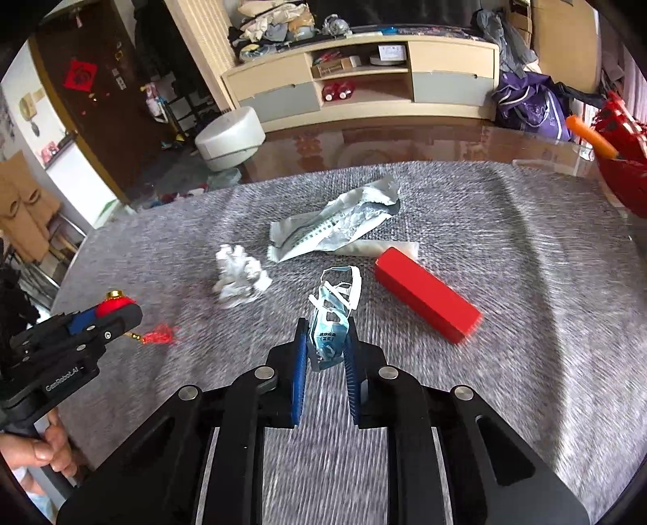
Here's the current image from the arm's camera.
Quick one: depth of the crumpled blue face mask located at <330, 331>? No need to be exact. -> 4in
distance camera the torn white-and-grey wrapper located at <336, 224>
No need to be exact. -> 7in
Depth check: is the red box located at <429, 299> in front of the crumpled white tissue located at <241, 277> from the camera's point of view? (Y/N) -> Y
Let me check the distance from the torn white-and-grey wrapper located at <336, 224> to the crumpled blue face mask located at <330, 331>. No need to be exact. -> 3in
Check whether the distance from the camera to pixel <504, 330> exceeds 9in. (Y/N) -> N
